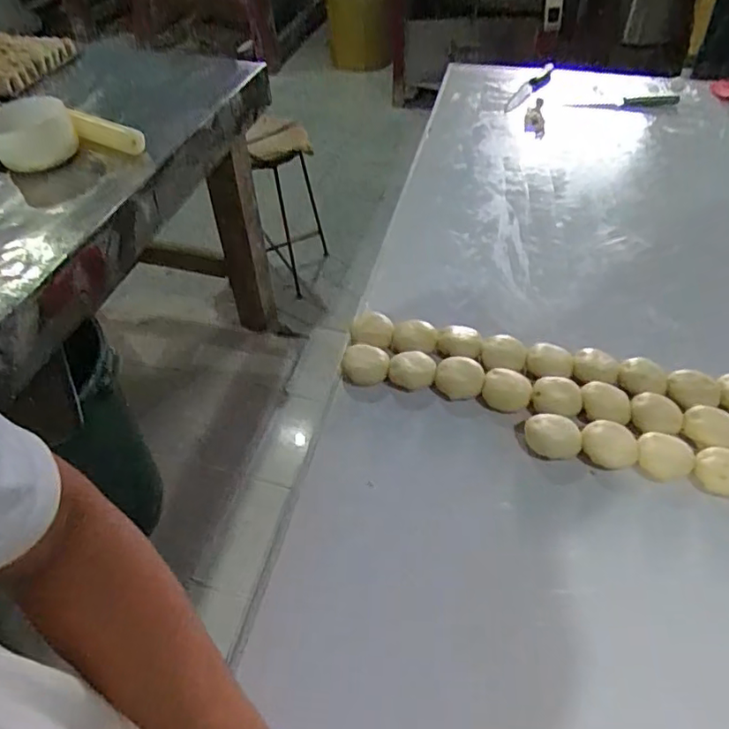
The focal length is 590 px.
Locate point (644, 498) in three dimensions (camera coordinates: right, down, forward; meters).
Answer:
(0.329, 0.157, 0.694)

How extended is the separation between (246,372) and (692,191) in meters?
1.327

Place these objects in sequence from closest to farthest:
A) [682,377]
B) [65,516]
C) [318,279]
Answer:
[65,516] < [682,377] < [318,279]

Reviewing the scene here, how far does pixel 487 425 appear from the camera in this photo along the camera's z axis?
0.755 m

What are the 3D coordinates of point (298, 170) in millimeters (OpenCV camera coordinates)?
(-273, -803, 2449)

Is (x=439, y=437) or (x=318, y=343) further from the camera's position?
(x=318, y=343)

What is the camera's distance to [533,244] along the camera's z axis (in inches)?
41.64

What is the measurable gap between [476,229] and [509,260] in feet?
0.365

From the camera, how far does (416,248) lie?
107.3 cm

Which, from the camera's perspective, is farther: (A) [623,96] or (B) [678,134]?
(A) [623,96]

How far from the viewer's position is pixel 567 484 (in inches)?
27.53

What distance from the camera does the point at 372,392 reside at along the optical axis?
77.9 cm

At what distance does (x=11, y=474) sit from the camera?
327 millimetres

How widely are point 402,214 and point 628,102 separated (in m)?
0.816

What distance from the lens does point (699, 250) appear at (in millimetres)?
1043

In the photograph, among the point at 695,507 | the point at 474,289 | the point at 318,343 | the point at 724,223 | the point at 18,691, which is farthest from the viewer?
the point at 318,343

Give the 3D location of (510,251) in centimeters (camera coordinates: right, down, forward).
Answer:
(25.4, -19.5, 102.6)

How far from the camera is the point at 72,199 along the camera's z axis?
1159 millimetres

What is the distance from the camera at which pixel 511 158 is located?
1267mm

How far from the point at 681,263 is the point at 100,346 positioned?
1.092 meters

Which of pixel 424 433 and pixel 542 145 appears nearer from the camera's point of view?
pixel 424 433

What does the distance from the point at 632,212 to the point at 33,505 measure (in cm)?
110.2

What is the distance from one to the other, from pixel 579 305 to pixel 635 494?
1.142 feet
